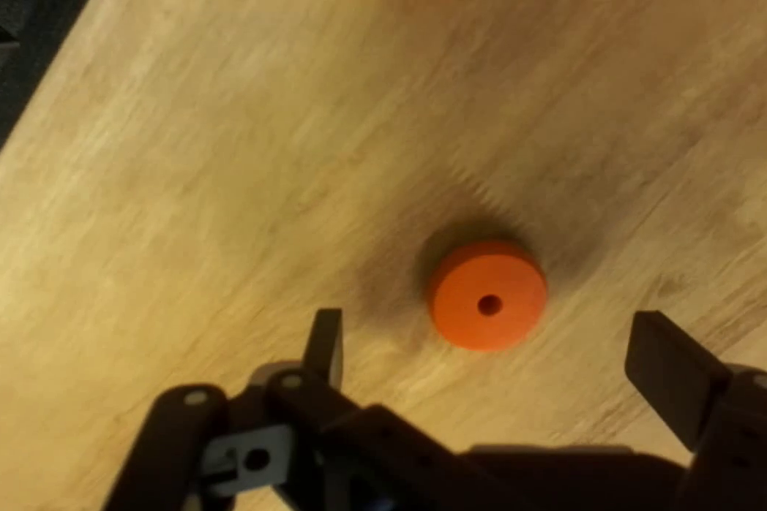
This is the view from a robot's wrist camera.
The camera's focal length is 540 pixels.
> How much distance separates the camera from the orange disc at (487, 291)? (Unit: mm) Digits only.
162
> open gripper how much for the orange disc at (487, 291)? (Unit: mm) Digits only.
36
